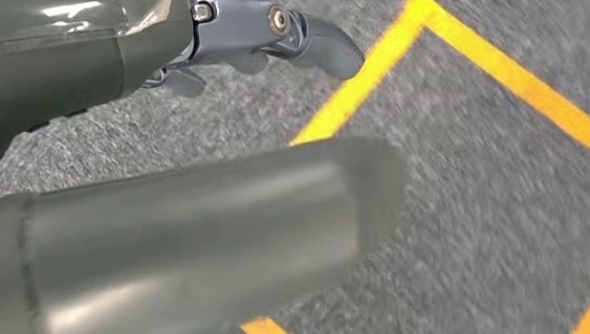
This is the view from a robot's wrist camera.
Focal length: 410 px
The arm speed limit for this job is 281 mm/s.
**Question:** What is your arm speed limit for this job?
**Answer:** My arm speed limit for this job is 281 mm/s.

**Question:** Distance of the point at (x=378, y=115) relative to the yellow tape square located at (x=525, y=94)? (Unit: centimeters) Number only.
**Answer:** 18.8

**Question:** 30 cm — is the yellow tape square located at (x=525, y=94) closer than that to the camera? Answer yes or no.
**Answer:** No.

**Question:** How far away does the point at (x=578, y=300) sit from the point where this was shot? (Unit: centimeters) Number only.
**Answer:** 54.7

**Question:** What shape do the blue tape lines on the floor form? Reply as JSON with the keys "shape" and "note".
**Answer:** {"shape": "a partly visible square or rectangle", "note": "the lines are yellow, not blue"}

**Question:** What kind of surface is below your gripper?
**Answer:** It is a grey, speckled floor that looks like carpet.

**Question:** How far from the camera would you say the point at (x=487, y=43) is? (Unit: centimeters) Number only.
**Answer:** 53.0

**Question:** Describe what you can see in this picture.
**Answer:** Dark grey-green robot parts and a grey jointed finger extend over a grey speckled floor marked with yellow lines.

